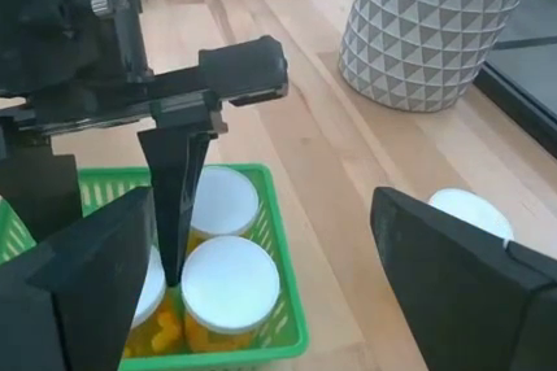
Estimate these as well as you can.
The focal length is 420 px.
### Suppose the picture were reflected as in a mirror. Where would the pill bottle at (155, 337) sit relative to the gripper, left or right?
right

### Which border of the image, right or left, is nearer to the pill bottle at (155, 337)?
left

